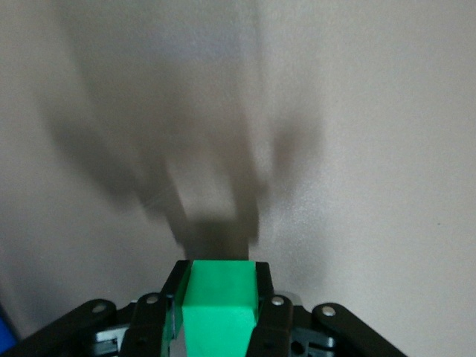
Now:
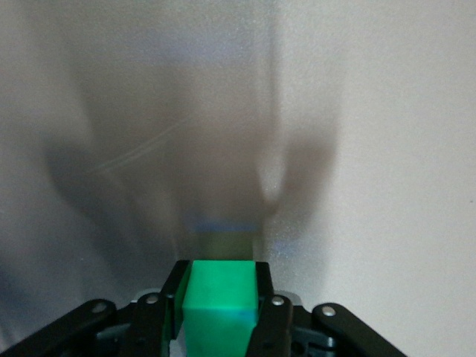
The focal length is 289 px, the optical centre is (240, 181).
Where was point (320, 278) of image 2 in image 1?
[313, 297]
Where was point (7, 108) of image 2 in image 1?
[45, 179]
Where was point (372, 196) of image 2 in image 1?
[350, 228]
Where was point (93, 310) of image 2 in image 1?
on the gripper
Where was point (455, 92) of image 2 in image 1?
[408, 142]
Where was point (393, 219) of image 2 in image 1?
[370, 245]
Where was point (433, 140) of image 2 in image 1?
[395, 180]
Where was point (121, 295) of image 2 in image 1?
hidden
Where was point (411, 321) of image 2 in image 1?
[400, 330]
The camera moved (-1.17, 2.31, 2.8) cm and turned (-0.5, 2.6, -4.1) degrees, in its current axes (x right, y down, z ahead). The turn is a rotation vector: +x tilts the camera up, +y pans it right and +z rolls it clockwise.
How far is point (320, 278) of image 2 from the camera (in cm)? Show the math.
In image 1: (313, 297)
Lens distortion: small
With the camera's turn undone = (313, 297) rotated by (0.5, -2.6, 4.1) degrees = (291, 297)
Shift in x = 291 - 320 = -29 px
Pixels from centre = 291 - 240 = 51 px
Depth = (focal length * move right - pixels from centre * move ahead) / shift = (289 * (-1.17) - 51 * 2.8) / (-29) = (-338.13 - 142.8) / (-29) = -480.93 / (-29) = 16.6 cm
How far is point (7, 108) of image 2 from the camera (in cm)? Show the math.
In image 1: (45, 179)
Lens distortion: small
With the camera's turn undone = (45, 179) rotated by (0.5, -2.6, 4.1) degrees = (26, 161)
Shift in y = 161 - 108 = 53 px
Pixels from centre = 161 - 181 = -20 px
Depth = (focal length * move down - pixels from centre * move ahead) / shift = (289 * 2.31 - (-20) * 2.8) / 53 = (667.59 - (-56)) / 53 = 723.59 / 53 = 13.7 cm
